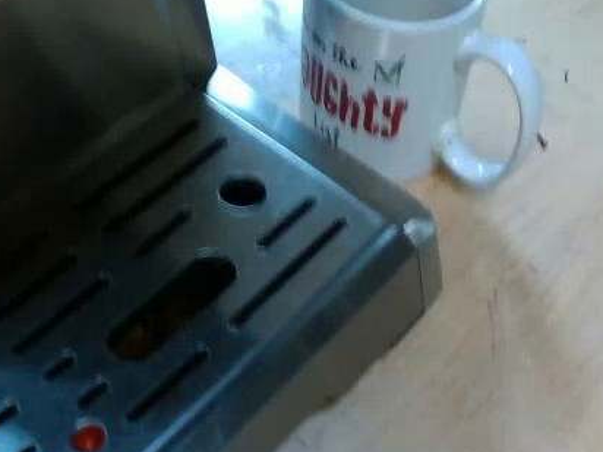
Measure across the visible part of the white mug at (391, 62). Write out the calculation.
True span ≈ 10.4 cm
Opposite edges: (301, 60), (533, 66)
Apparent span = √((533 − 301)² + (66 − 60)²) = 232 px
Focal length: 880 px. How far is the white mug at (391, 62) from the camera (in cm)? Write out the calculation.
Depth = focal length × true span / apparent span = 880 × 10.4 / 232 = 39.4 cm
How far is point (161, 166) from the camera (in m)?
0.35
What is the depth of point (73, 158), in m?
0.34
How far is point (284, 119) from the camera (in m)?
0.38
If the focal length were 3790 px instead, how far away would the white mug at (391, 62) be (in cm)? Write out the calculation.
Depth = focal length × true span / apparent span = 3790 × 10.4 / 232 = 169.9 cm
